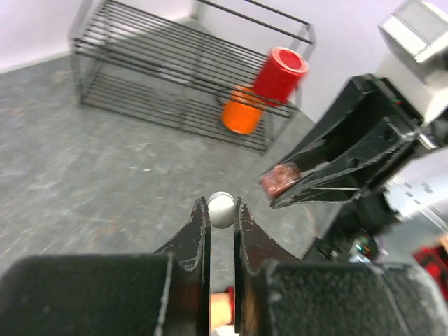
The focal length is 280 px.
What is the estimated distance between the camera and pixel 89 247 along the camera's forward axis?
448 mm

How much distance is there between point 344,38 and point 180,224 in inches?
24.51

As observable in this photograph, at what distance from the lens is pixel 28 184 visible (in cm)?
46.6

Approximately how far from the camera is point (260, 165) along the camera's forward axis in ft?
2.18

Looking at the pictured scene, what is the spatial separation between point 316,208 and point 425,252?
0.31 metres

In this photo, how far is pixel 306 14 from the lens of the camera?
73.3 centimetres

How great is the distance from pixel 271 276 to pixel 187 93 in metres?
0.71

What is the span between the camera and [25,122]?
1.698 feet

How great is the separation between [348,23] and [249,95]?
372mm

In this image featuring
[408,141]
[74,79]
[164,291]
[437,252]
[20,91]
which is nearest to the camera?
[164,291]

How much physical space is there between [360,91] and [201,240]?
0.18 meters

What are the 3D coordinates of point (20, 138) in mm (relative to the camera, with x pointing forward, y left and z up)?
(500, 382, 57)

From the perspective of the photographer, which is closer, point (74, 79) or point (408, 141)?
point (408, 141)

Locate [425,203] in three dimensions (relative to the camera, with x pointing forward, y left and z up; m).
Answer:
(0.481, -0.350, -0.062)

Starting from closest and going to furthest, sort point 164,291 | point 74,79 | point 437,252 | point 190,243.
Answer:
1. point 164,291
2. point 190,243
3. point 74,79
4. point 437,252

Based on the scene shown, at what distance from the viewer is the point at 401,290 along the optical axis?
32mm

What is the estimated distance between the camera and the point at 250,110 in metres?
0.62

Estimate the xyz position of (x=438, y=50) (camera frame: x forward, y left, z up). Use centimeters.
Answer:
(15.1, -11.7, 6.6)

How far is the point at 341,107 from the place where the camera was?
8.75 inches

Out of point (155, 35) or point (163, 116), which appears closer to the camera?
point (163, 116)

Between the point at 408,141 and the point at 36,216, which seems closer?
the point at 408,141

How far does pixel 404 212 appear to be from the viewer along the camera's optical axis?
0.50 m

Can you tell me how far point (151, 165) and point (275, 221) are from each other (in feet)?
0.95
